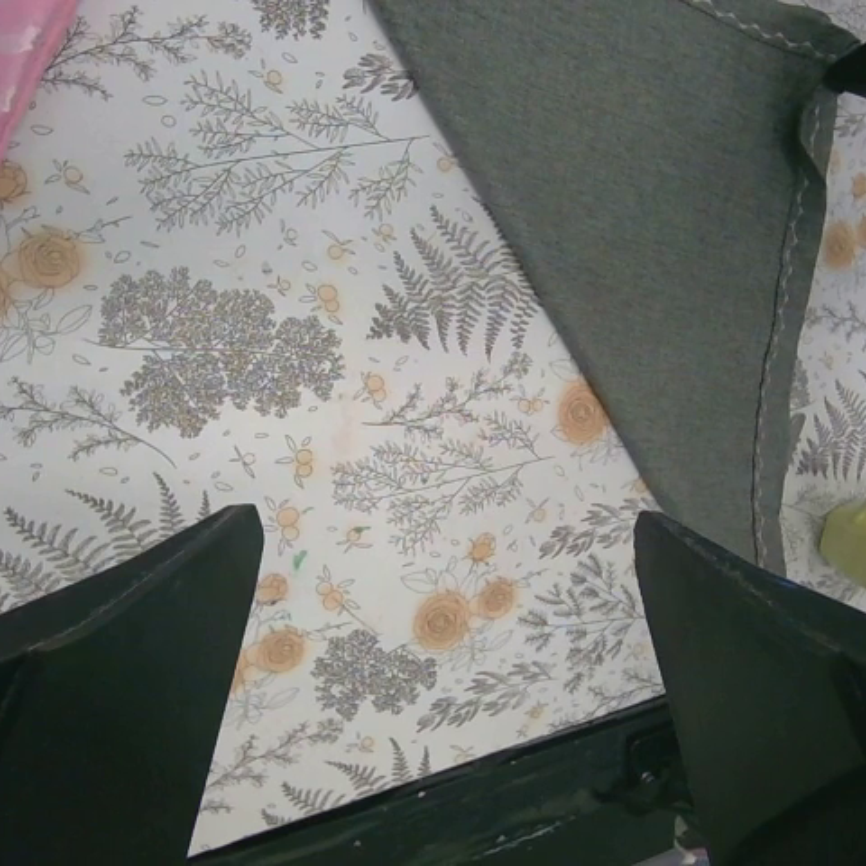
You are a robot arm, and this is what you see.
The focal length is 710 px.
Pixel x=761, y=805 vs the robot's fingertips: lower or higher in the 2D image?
Lower
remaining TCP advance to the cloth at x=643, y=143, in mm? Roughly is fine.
387
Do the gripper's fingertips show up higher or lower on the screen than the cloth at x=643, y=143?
Lower
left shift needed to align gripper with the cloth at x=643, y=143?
No
